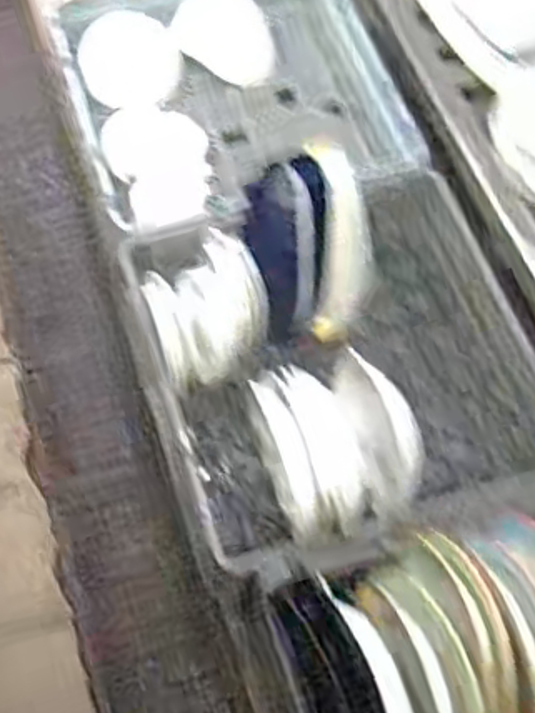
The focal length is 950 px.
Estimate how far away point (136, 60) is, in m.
1.540
